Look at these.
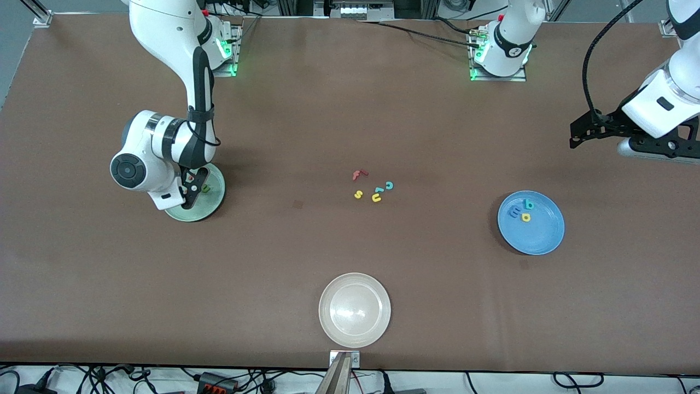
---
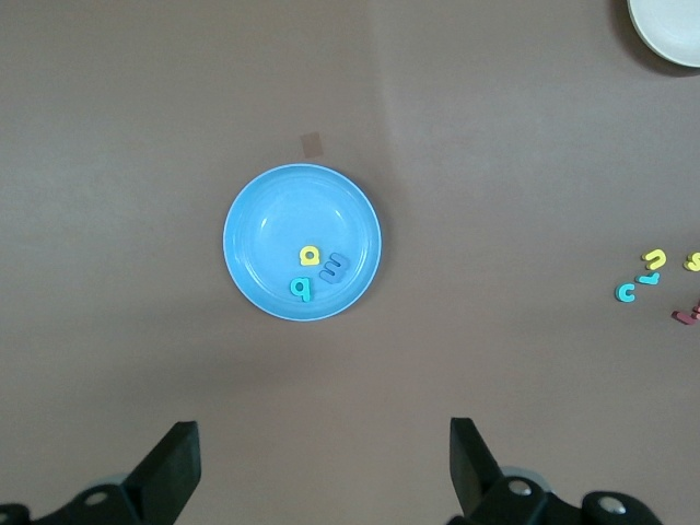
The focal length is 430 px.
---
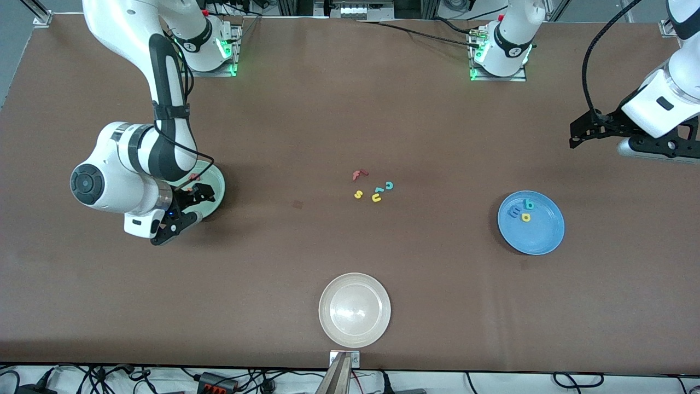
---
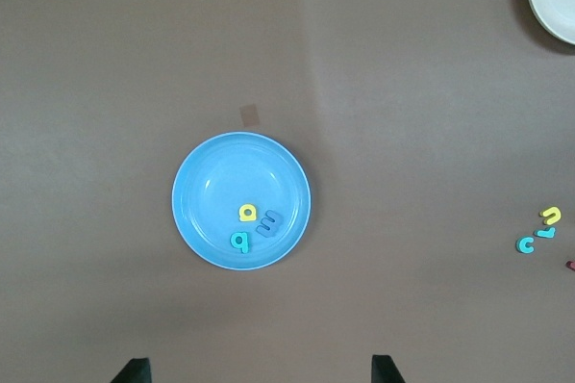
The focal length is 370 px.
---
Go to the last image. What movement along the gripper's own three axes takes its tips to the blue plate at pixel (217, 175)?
left 9.1 cm, then up 9.7 cm, then forward 39.0 cm
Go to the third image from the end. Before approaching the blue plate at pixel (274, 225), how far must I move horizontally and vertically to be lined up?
left 9.3 cm, then up 8.2 cm
